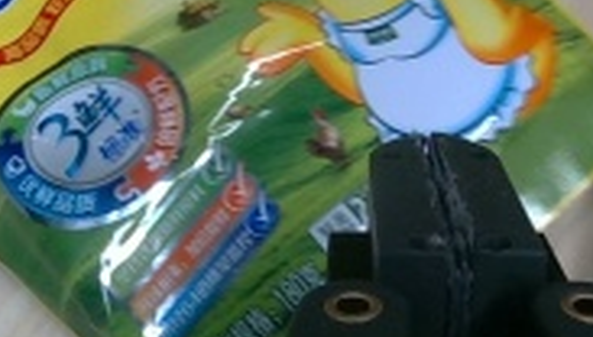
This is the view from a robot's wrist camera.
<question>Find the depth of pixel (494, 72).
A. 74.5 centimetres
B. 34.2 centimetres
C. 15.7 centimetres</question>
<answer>C</answer>
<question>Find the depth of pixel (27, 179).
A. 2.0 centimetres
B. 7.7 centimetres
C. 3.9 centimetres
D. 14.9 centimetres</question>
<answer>D</answer>
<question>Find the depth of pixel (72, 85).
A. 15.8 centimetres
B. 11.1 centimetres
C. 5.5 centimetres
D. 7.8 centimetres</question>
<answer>A</answer>
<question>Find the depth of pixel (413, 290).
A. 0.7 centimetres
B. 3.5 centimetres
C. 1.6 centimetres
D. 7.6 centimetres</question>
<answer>D</answer>
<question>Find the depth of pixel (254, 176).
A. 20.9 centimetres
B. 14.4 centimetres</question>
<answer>B</answer>
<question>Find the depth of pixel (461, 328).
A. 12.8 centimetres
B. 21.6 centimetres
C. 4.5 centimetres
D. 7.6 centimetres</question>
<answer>D</answer>
